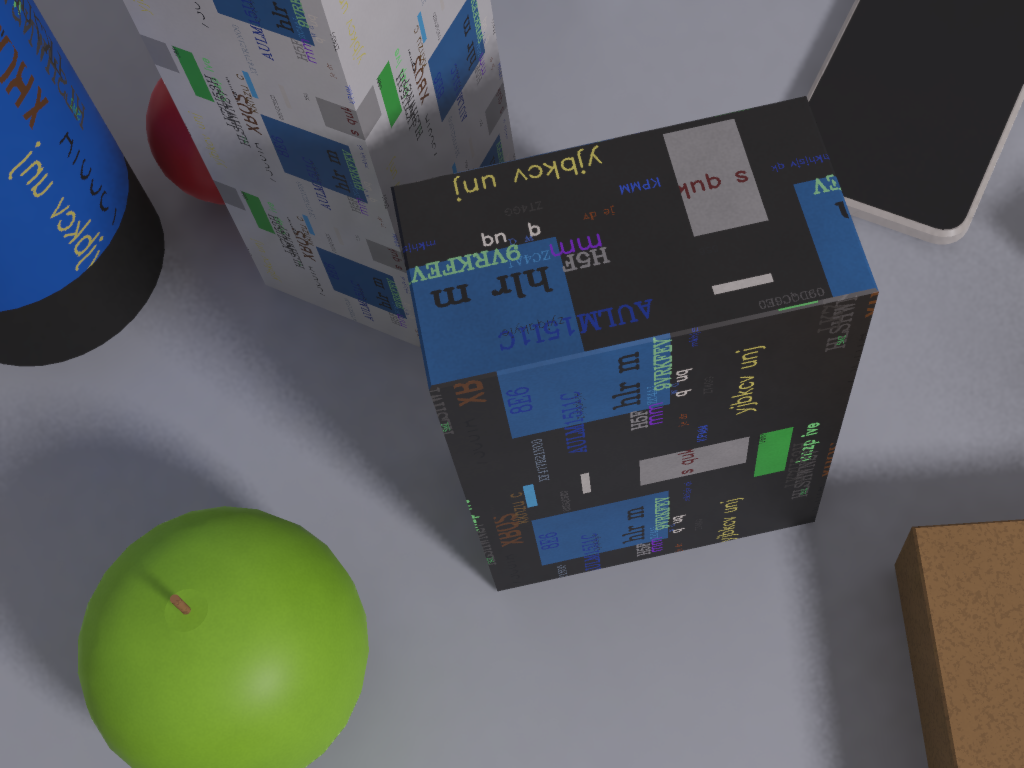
Farther one, the spot at column 1005, row 715 or the box at column 640, row 337?
spot at column 1005, row 715

For this image, is the spot at column 934, row 198 less than 77 cm away from the camera?
yes

What is the depth value of the spot at column 165, row 141? I need it in cm.
48.8

How far away does the spot at column 135, row 297 sit from the point where this was shot? I need it in cm.
50.5

Less than 60 cm between the lens and the spot at column 209, row 163?
yes

Say the depth of the spot at column 315, row 542. I need it in cm.
40.6

Where along the depth axis is the spot at column 953, row 159, counting from the camera? I need it in cm.
49.7

Not the pixel distance, the real one: how far is the box at column 640, row 337 from the spot at column 165, row 141? I need it in cm.
24.1

